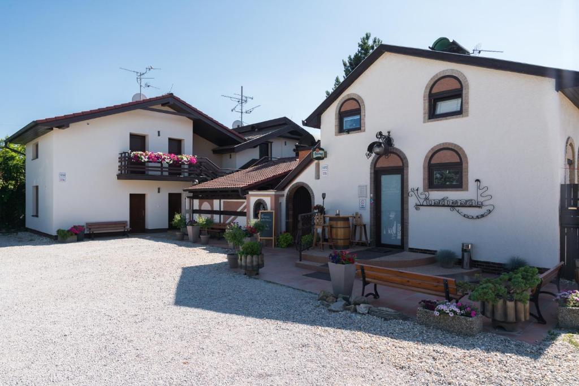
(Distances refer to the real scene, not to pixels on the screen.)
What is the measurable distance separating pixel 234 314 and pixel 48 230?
14541mm

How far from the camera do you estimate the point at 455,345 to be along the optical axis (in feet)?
15.9

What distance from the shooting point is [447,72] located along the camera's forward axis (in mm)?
9625

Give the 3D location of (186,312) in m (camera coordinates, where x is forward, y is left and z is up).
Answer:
(6.30, 1.71, -1.98)

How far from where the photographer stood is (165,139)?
1953 cm

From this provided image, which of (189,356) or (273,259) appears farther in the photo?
(273,259)

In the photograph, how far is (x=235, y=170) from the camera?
20797 mm

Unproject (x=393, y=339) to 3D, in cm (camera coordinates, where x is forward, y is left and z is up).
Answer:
(509, -139, -196)

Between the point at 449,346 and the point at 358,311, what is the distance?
1.64 meters

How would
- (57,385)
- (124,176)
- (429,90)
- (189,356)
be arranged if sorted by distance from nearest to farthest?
(57,385)
(189,356)
(429,90)
(124,176)

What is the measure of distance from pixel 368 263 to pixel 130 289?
5.33 meters

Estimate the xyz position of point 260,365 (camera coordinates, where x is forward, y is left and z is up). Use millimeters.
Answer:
(4301, 330, -1963)

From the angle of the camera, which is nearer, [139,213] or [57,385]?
[57,385]

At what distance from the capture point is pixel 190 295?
7.34m

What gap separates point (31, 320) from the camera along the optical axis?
593 centimetres

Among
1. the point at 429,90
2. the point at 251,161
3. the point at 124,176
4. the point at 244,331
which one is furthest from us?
the point at 251,161

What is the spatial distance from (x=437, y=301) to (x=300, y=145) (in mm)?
12387

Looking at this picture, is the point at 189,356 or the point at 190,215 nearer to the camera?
the point at 189,356

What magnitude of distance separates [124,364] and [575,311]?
6.03 m

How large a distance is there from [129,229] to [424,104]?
14.3 metres

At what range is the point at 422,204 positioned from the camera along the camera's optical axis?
998 centimetres

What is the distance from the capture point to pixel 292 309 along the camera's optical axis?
643 cm

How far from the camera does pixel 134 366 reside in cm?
426
